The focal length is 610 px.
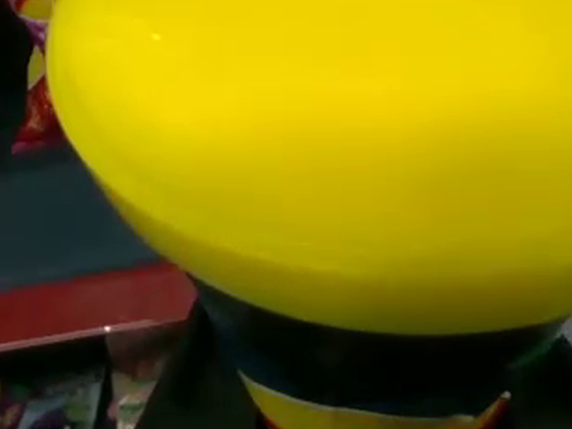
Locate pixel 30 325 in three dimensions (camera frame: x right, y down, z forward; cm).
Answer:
(-16.6, 7.4, 39.6)

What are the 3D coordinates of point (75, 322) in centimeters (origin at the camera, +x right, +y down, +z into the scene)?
(-13.7, 7.1, 39.4)

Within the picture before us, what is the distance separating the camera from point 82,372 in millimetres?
835

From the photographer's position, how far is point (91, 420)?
0.77 metres

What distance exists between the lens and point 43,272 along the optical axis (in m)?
0.40

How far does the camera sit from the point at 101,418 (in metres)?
0.78

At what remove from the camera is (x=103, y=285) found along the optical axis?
15.29 inches

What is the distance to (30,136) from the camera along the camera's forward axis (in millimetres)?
533

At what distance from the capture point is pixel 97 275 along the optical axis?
1.279ft

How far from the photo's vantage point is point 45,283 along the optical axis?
1.284ft

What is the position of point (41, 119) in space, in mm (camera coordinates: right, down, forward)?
(-205, -78, 521)

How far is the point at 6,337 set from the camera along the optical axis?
40.0 cm
